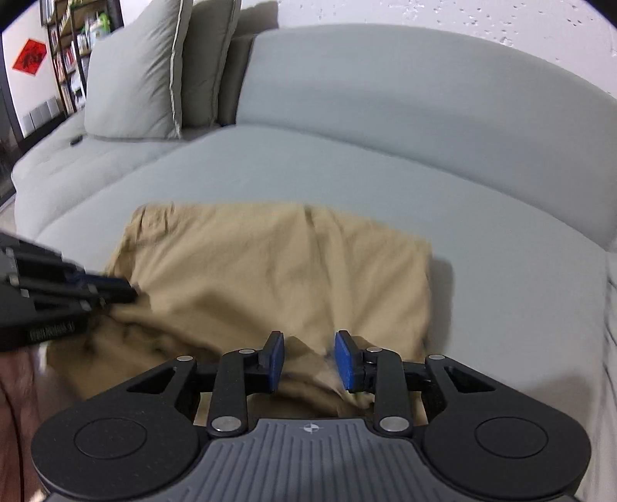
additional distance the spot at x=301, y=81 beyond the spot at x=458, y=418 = 47.4 centimeters
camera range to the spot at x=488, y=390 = 7.1 centimeters
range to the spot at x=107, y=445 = 4.2 centimeters
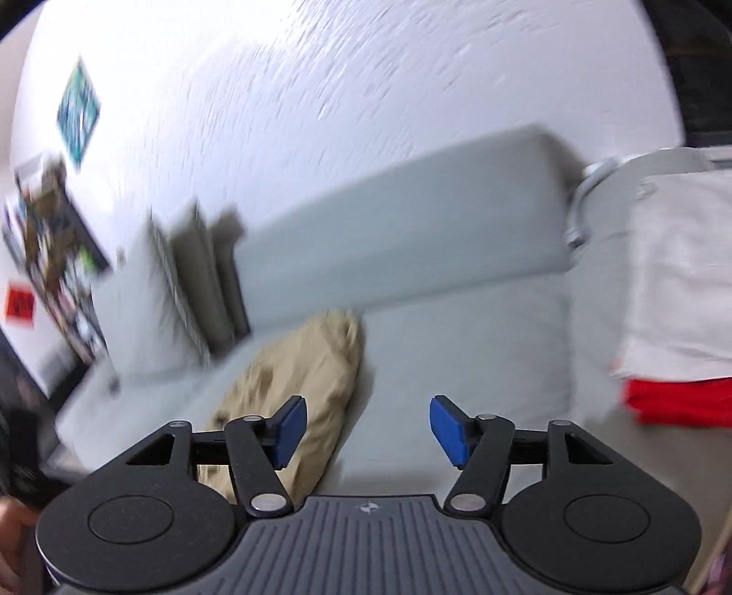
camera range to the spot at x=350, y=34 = 55.4 centimeters
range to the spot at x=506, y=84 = 50.5 centimeters
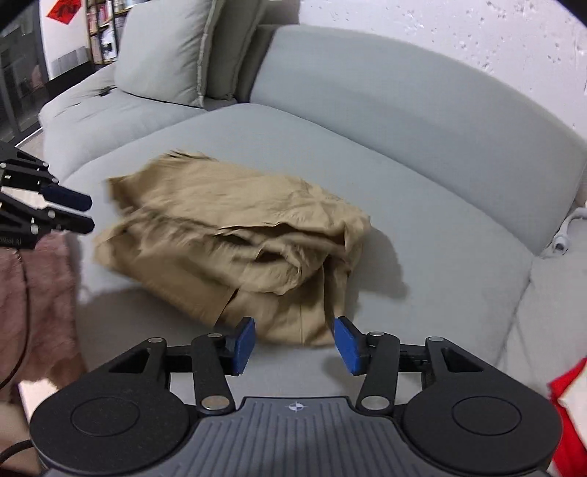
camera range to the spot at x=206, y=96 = 70.1 centimeters
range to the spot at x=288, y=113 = 66.7 centimeters
